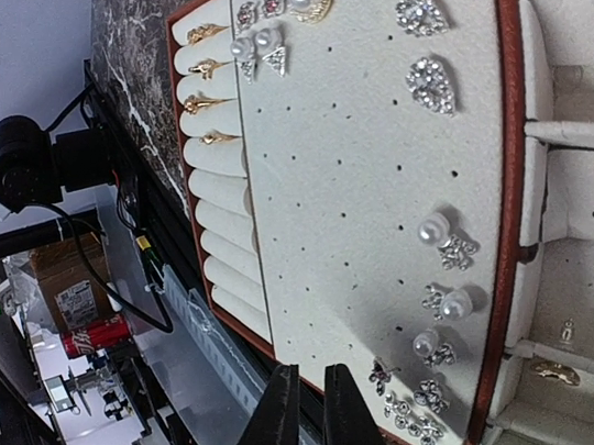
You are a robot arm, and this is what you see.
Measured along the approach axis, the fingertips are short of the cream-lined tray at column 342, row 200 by 2.5 centimeters.
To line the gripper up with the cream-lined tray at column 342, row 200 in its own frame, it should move 0.8 centimeters right and 4.2 centimeters up.
